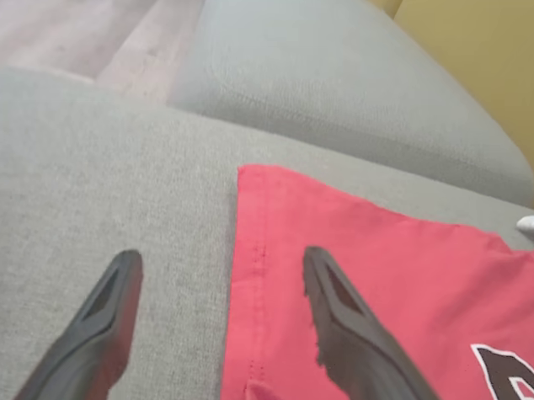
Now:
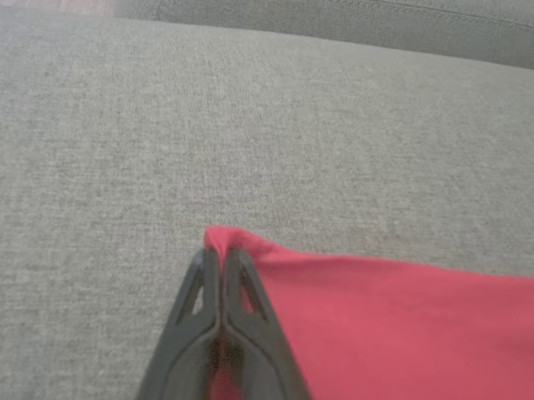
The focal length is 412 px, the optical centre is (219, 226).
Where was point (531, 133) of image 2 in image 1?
[411, 203]
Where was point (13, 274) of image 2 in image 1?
[135, 201]
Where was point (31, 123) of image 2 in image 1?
[142, 148]
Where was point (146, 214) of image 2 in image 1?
[195, 192]
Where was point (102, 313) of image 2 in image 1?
[173, 221]
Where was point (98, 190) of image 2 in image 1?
[174, 180]
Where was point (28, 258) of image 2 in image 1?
[142, 197]
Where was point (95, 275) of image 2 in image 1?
[171, 208]
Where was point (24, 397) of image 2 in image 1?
[140, 239]
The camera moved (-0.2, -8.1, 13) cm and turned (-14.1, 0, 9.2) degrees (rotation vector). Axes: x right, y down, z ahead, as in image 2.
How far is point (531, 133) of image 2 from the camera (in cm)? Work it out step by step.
In image 1: (411, 203)
Lens distortion: too large to triangulate
Estimated depth ≈ 19.2 cm
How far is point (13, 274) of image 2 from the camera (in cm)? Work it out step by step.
In image 1: (135, 201)
Lens distortion: small
Without the rotation = (135, 201) rotated by (14.1, 0, -9.2) degrees = (120, 111)
Parallax in y = 111 - 274 = -163 px
Pixels from centre = 111 - 226 = -115 px
Depth = (focal length * move down - pixels from centre * move ahead) / parallax = (412 * (-8.1) - (-115) * 13) / (-163) = (-3337.2 - (-1495)) / (-163) = -1842.2 / (-163) = 11.3 cm
